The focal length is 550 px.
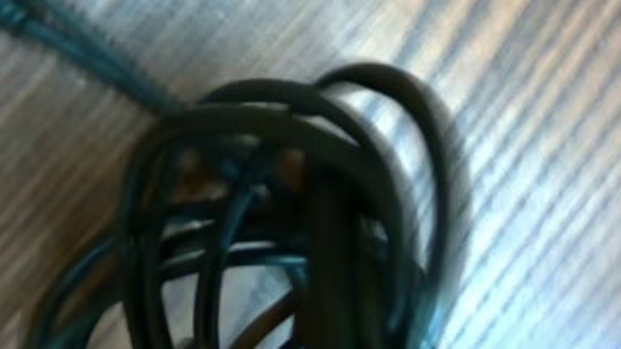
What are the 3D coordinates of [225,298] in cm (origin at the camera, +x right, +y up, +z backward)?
(-2.1, -3.1, -13.6)

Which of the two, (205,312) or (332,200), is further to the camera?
(205,312)

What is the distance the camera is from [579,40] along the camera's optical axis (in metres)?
0.143

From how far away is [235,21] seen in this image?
0.123 metres

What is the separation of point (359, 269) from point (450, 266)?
0.236 feet

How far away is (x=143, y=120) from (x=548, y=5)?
0.337ft

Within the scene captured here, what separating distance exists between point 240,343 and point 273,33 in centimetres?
7.6

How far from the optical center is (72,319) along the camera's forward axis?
0.414ft

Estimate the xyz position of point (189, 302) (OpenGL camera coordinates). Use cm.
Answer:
(-2.9, -3.1, -13.3)

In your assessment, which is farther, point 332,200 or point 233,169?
point 233,169

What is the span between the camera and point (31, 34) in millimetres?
114

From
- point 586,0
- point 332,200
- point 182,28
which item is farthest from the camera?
point 586,0

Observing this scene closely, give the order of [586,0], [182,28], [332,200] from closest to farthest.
[332,200] → [182,28] → [586,0]

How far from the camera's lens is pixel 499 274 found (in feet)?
0.507

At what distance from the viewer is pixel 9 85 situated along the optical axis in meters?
0.115

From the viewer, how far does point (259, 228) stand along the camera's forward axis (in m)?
0.122

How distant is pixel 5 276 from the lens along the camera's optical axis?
124 millimetres

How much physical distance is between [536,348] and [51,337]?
132 mm

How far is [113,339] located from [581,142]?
131 millimetres

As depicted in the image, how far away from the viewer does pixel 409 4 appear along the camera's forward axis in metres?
0.131

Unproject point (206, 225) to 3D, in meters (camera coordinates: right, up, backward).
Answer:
(-0.023, -0.011, -0.123)

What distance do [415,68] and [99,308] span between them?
94 millimetres

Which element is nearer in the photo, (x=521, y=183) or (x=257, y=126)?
(x=257, y=126)
